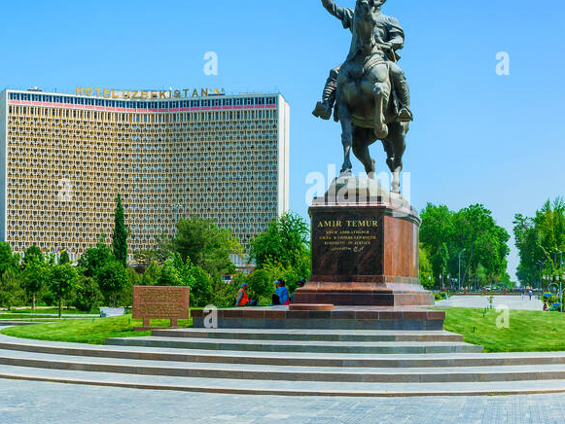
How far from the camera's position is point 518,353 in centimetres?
1558

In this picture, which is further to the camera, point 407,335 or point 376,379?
point 407,335

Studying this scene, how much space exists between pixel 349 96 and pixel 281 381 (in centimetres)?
896

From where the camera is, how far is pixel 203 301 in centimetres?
4290

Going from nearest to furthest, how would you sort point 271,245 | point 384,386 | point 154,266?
1. point 384,386
2. point 154,266
3. point 271,245

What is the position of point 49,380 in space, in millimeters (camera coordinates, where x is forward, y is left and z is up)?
(15290, 4348, -3169)

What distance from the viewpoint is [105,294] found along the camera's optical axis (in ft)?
172

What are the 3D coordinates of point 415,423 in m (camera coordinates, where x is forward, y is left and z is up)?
(10.32, -1.76, -2.80)

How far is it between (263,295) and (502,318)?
17.6 metres

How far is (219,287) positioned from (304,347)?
3147cm

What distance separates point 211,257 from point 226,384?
189 feet

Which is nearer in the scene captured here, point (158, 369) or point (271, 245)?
point (158, 369)

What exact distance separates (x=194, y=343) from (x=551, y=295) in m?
50.7

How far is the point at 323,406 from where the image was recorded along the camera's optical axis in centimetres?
1207

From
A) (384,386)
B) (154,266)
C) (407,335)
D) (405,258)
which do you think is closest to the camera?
(384,386)

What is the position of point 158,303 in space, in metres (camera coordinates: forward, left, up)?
(22.07, 3.35, -2.52)

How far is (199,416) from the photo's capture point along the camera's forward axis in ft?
36.5

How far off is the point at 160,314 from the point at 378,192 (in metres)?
6.95

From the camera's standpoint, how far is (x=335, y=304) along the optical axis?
18779mm

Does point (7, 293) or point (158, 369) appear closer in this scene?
point (158, 369)

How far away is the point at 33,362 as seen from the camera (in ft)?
55.8

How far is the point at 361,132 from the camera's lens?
2152 centimetres

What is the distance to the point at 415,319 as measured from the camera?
17.5 meters
